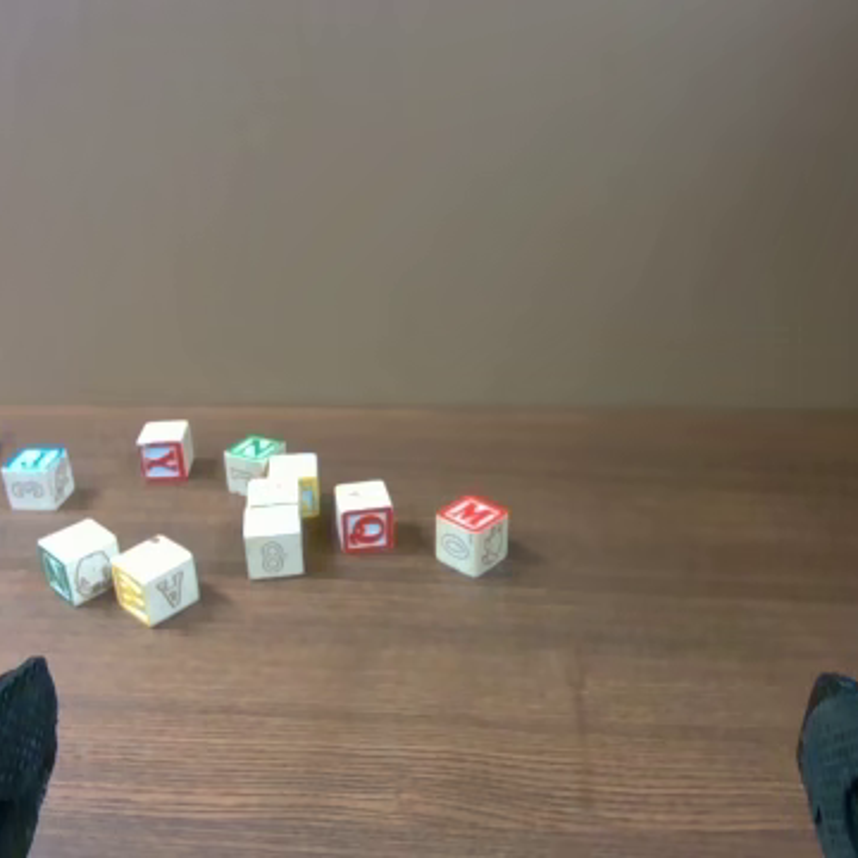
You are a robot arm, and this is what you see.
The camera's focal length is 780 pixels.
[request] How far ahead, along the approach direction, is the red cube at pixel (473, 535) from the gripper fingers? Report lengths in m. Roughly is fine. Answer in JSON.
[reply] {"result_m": 0.28}
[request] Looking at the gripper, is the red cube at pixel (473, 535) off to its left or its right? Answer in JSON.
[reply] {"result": "right"}
